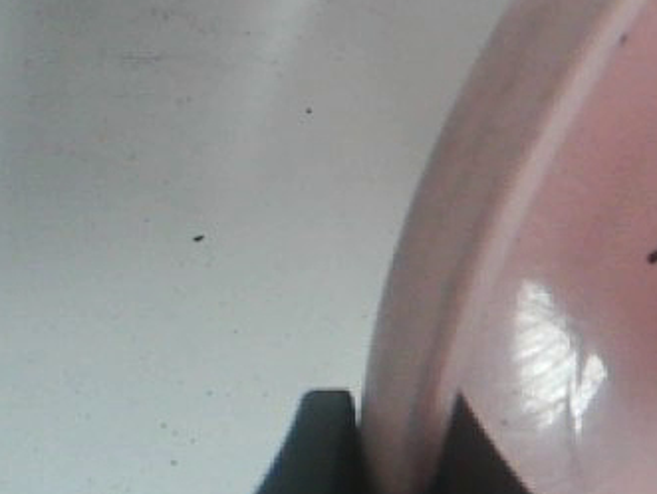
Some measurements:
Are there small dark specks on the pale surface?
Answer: Yes, several
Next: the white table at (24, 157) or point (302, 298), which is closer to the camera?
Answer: the white table at (24, 157)
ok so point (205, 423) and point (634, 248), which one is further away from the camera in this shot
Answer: point (205, 423)
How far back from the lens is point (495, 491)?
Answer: 9.3 centimeters
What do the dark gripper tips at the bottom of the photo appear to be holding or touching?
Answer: The rim of a pink dish
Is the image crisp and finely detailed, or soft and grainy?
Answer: Soft and grainy
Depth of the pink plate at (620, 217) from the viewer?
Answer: 12.3 centimeters
